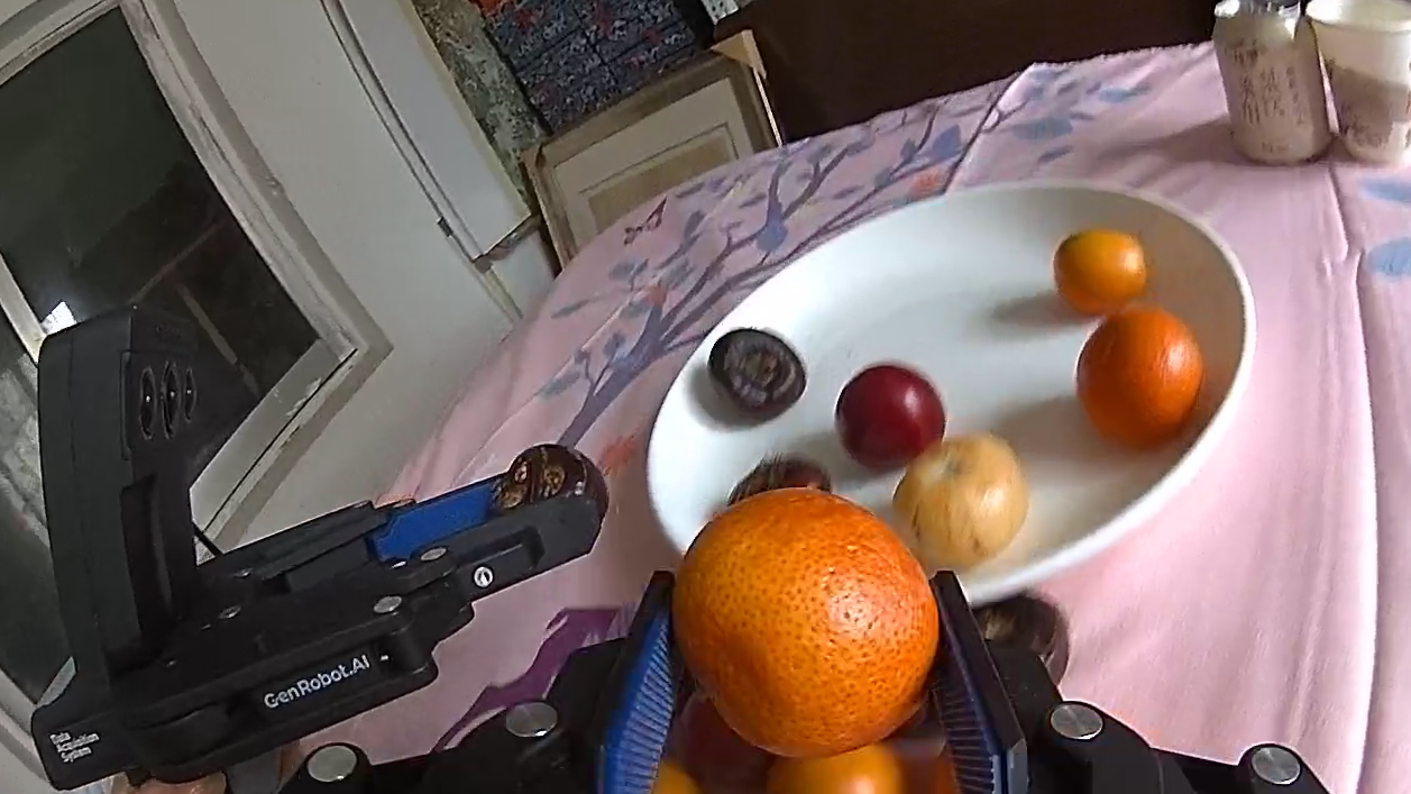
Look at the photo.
Q1. the large rough-skinned orange at <805, 620> broader than 1 inch
A: No
B: Yes
A1. B

Q2. Which of these two is further from the camera: the can at <1266, 52>, the large rough-skinned orange at <805, 620>?
A: the can
B: the large rough-skinned orange
A2. A

Q3. How much is the distance from the can at <1266, 52> to the large rough-skinned orange at <805, 620>?
A: 1.7 inches
B: 3.4 inches
C: 14.7 inches
D: 7.1 inches
A3. C

